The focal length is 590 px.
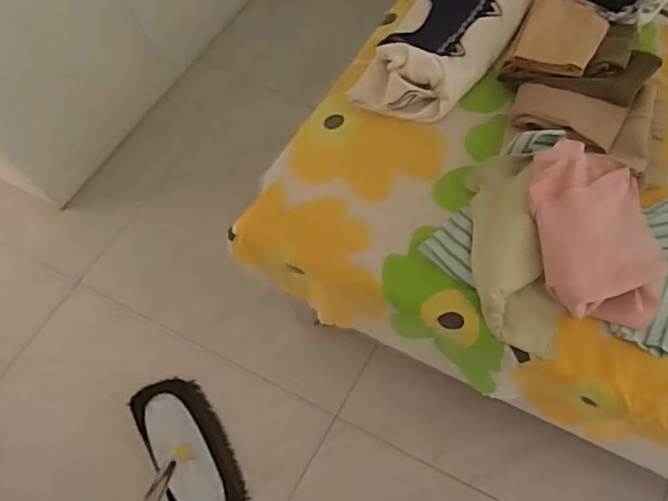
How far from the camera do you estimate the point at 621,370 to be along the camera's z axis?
91.0 centimetres

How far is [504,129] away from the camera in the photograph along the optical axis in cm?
113.6

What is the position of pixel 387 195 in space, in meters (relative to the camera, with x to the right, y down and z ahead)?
(0.106, -0.101, 1.119)

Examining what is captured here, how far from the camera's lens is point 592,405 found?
95.2cm

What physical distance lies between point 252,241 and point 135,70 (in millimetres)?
1017

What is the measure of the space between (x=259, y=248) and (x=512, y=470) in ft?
2.62

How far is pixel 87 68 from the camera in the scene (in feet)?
6.25

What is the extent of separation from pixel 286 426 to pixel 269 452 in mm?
73

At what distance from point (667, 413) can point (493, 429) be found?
1.823 ft

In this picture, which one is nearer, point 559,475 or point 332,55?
point 559,475

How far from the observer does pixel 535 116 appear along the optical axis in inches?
43.06

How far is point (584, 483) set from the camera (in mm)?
1261

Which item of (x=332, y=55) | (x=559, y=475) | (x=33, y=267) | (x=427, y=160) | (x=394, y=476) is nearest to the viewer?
(x=427, y=160)

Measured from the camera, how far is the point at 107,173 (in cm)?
190.5

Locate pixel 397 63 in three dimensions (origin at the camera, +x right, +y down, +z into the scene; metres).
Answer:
(0.130, -0.360, 1.169)

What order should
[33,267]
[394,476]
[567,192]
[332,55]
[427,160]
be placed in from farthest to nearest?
1. [332,55]
2. [33,267]
3. [394,476]
4. [427,160]
5. [567,192]

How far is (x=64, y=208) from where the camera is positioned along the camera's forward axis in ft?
6.07

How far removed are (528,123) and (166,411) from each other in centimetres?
107.7

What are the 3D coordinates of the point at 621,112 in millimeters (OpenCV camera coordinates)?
(559, -271, 1086)

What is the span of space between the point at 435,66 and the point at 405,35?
0.512 ft

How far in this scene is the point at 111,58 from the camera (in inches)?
76.07

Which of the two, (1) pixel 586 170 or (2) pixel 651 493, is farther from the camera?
(2) pixel 651 493

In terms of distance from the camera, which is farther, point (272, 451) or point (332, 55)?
point (332, 55)
